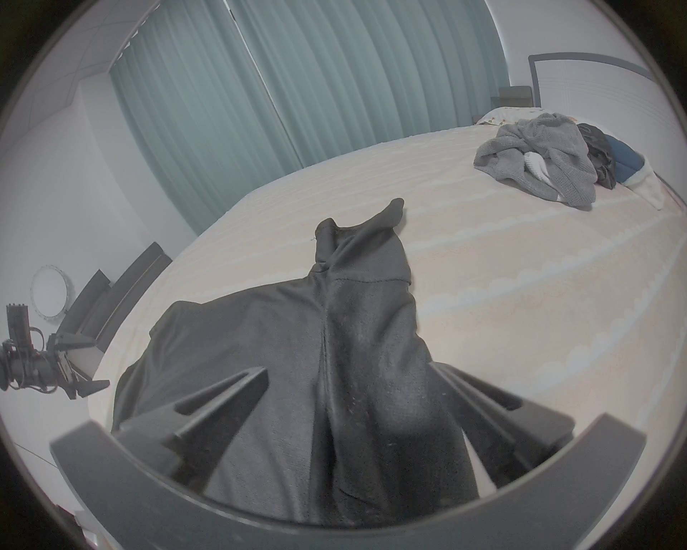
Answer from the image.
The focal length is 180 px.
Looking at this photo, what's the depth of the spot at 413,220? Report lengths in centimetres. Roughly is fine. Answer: It's about 22 cm away.
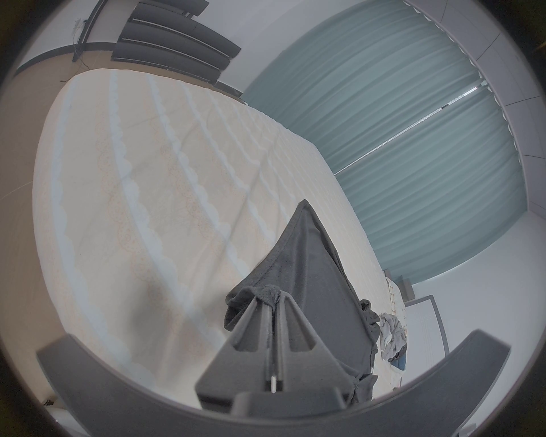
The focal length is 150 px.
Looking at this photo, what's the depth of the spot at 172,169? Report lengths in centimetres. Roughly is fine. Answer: It's about 15 cm away.
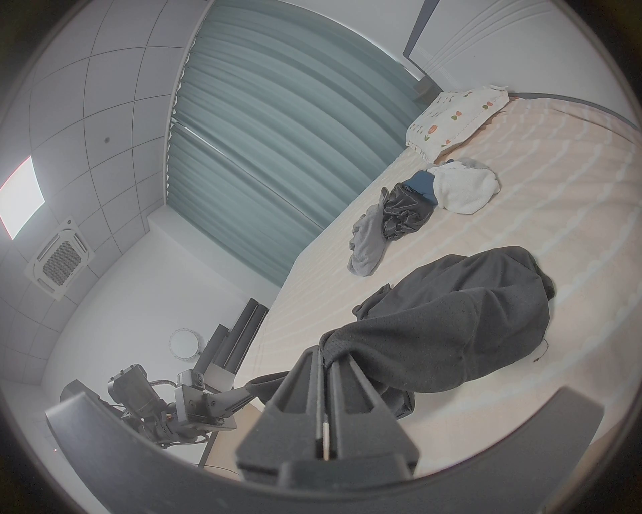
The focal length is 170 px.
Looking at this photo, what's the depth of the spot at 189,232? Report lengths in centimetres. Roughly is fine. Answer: It's about 257 cm away.
